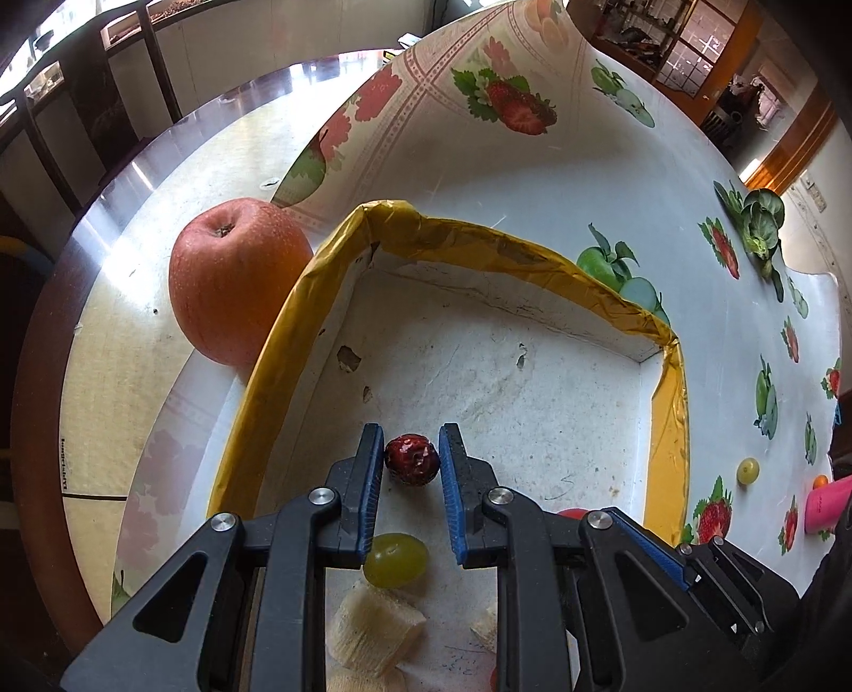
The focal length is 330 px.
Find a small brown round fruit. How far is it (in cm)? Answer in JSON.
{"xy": [412, 460], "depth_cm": 11.3}
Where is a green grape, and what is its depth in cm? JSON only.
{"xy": [398, 558], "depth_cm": 10.4}
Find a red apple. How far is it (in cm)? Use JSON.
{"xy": [238, 260], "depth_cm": 10.1}
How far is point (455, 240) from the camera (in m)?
0.135
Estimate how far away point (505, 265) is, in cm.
14.3
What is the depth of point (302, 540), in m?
0.061
